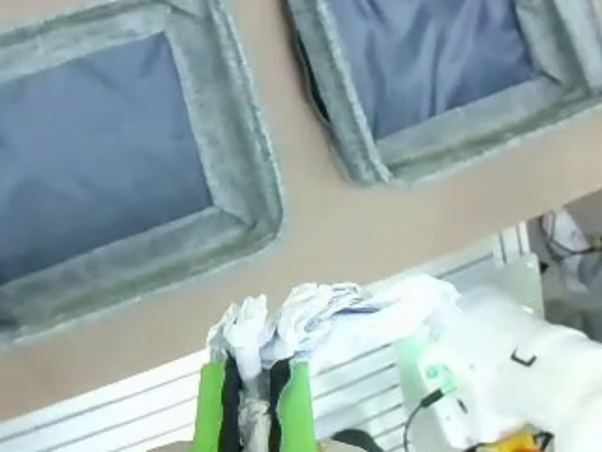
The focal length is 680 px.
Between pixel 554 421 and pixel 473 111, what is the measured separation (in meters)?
0.33

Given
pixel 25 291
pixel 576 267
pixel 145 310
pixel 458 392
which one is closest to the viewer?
pixel 25 291

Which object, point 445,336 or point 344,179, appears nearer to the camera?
point 344,179

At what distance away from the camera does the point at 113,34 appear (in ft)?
1.73

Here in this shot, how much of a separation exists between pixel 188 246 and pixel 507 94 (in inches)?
14.23

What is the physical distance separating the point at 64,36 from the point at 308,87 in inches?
8.49

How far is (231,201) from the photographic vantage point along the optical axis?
58.1 centimetres

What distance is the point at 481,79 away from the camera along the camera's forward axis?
0.67m

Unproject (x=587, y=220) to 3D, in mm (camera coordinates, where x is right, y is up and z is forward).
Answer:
(899, 18, 2003)

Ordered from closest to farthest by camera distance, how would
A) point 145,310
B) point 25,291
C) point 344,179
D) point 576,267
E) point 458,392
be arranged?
1. point 25,291
2. point 145,310
3. point 344,179
4. point 458,392
5. point 576,267

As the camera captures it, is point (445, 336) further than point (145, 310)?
Yes

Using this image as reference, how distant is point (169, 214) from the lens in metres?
0.57

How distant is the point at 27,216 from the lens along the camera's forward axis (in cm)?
52.6

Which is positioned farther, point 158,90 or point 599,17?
point 599,17

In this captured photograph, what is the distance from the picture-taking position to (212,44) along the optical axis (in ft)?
1.75

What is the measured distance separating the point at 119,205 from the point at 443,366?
475 millimetres

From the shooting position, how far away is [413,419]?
2.830ft

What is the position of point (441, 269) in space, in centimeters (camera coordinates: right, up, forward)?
(18.1, -5.5, 86.2)

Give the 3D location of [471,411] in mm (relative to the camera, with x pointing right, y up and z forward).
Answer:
(222, -235, 833)

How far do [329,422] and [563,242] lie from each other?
4.474ft

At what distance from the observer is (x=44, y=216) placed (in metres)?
0.53

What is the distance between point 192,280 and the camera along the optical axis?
51.4 cm
